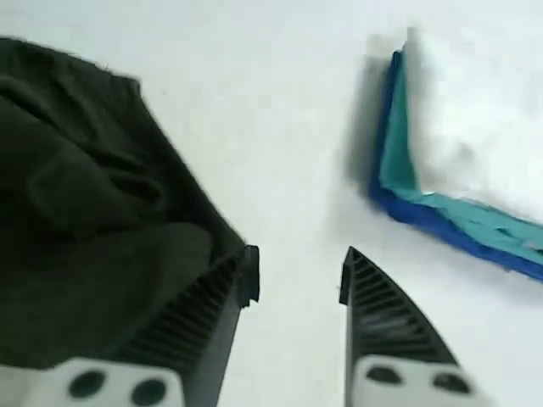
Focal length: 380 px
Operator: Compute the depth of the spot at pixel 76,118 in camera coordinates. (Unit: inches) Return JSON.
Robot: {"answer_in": 8.9}
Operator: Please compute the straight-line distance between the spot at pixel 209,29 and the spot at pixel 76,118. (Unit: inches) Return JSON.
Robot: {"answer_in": 4.5}
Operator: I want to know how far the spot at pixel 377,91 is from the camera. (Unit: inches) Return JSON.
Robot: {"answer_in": 11.4}
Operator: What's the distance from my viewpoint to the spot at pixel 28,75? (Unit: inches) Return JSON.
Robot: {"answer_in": 9.2}
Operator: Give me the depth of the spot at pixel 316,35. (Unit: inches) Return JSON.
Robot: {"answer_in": 11.6}
